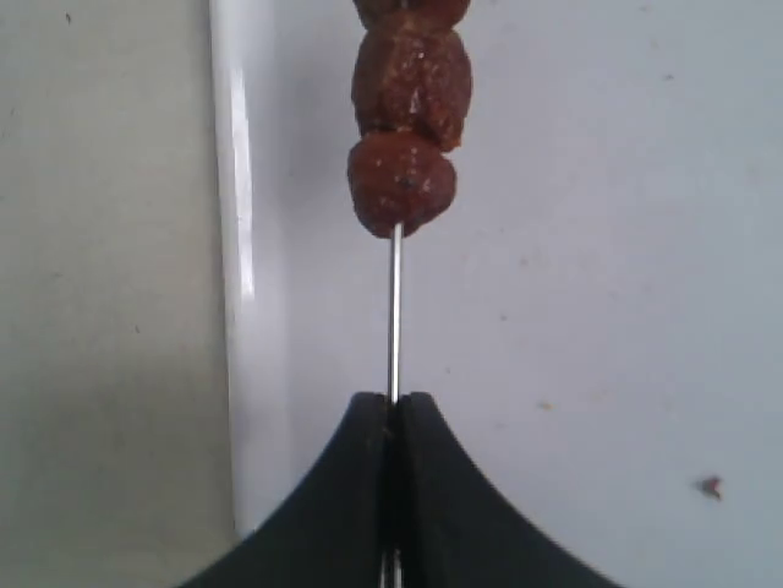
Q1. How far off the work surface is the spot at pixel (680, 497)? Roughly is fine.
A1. It's 0 centimeters up.

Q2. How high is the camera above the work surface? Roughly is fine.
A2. The camera is at 16 centimeters.

